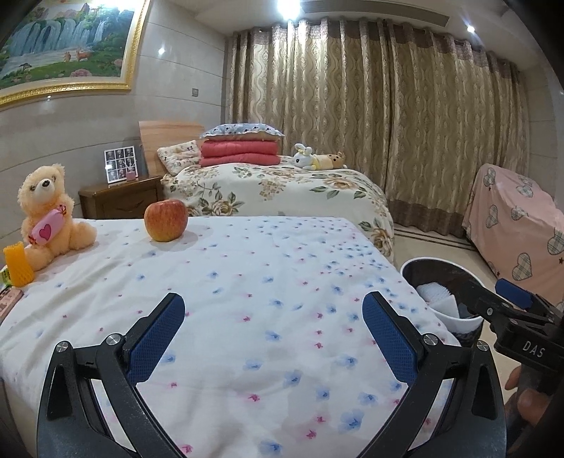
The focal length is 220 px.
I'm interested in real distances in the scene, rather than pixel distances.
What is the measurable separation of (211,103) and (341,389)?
2592mm

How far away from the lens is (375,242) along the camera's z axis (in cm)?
89.0

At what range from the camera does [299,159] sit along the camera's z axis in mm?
1381

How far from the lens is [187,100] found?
68.85 inches

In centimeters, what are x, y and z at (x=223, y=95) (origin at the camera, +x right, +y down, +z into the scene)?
(-56.8, -162.9, 218.6)

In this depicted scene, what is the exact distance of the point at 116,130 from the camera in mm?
1186

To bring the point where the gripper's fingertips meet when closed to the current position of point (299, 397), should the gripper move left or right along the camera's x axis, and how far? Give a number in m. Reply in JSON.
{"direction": "right", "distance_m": 0.022}

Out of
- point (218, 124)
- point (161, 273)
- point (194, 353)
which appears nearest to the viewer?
point (194, 353)

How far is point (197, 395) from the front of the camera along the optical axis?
4.99 inches

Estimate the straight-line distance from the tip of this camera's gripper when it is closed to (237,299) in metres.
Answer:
0.131

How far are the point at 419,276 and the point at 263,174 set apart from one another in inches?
38.09

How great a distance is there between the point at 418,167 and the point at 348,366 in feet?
6.900

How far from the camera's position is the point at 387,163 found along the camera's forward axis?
1756mm

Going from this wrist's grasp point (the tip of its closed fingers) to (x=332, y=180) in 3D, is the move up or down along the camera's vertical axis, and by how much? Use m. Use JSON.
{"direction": "up", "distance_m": 0.297}

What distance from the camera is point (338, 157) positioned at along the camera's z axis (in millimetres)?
1421

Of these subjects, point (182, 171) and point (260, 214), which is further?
point (182, 171)

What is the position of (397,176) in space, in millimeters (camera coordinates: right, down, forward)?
(1181, -520, 1751)

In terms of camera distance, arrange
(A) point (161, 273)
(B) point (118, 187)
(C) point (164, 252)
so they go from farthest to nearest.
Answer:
1. (B) point (118, 187)
2. (C) point (164, 252)
3. (A) point (161, 273)

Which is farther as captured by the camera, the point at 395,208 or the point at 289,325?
the point at 395,208

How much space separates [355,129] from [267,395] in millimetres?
2155

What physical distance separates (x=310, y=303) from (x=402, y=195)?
2.007 meters

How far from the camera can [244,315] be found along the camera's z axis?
0.222 metres

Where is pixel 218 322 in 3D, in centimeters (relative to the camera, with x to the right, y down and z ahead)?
(-5.5, 9.5, 20.9)

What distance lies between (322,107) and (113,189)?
1899 millimetres

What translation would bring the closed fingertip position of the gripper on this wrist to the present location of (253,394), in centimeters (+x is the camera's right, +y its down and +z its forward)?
(-1.3, 9.1, 0.2)

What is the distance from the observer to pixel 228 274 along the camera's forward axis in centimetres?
29.6

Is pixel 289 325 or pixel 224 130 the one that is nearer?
pixel 289 325
